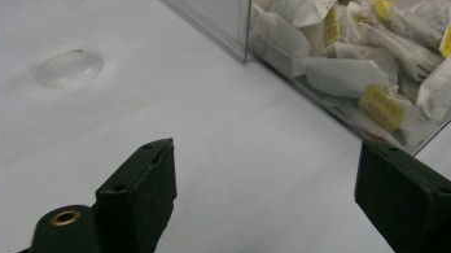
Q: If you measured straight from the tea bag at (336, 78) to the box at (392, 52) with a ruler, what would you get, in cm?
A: 3.4 cm
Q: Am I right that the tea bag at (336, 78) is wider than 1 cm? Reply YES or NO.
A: YES
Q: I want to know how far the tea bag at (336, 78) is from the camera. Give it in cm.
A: 17.8 cm
